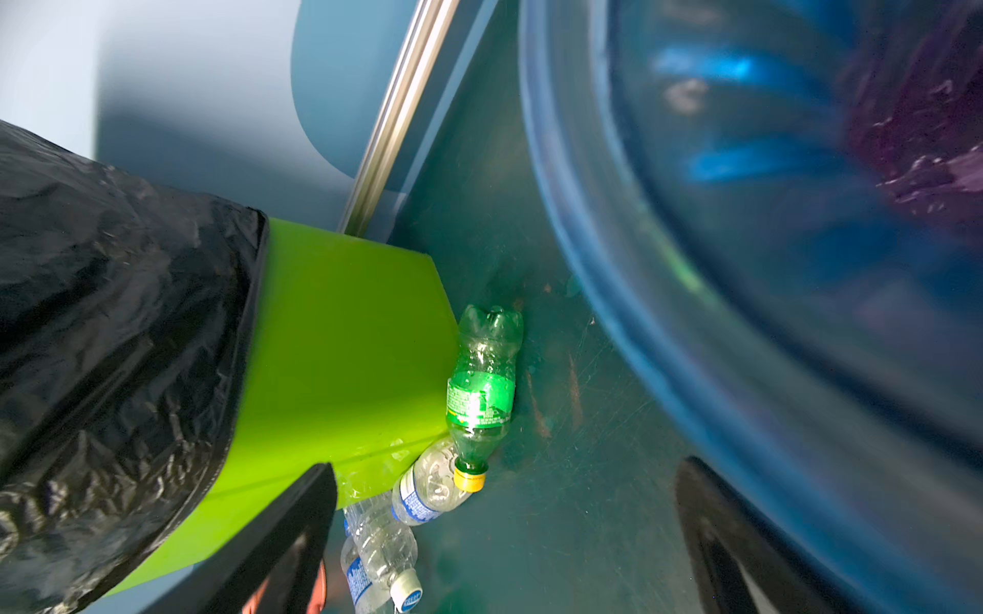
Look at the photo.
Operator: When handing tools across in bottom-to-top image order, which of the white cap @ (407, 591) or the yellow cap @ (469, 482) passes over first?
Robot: the white cap
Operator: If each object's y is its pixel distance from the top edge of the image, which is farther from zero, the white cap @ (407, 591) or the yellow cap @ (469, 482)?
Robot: the white cap
